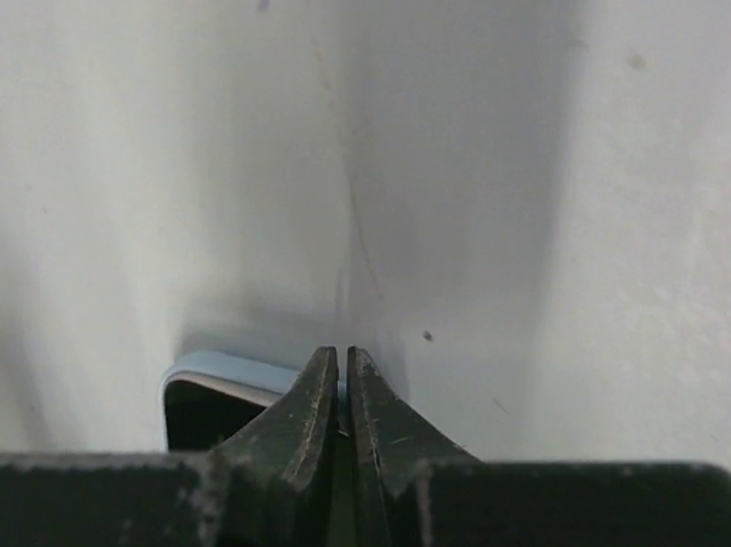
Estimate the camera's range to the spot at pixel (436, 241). 14.3 centimeters
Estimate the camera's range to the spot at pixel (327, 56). 14.2 centimeters
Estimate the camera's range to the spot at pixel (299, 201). 15.4 centimeters
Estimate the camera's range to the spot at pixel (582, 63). 12.2 centimeters
